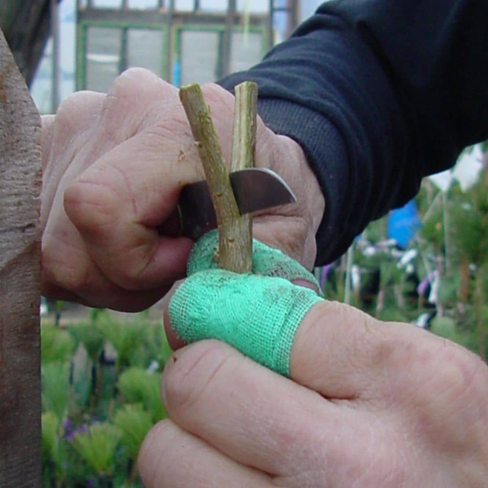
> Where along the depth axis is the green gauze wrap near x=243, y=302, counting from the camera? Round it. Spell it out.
thirty-two centimetres
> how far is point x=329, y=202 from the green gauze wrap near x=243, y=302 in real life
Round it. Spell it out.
fifteen centimetres
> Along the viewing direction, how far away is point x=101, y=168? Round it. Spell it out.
thirty-five centimetres
